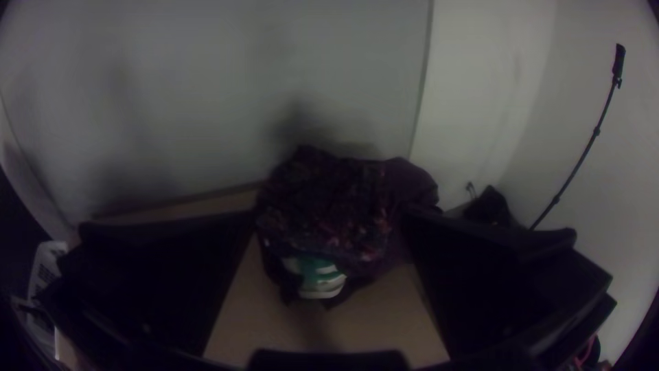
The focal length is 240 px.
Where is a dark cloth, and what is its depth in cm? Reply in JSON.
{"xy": [333, 200], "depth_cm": 34.5}
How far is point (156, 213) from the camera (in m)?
0.611
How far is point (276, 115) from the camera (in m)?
0.699
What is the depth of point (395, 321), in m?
0.390
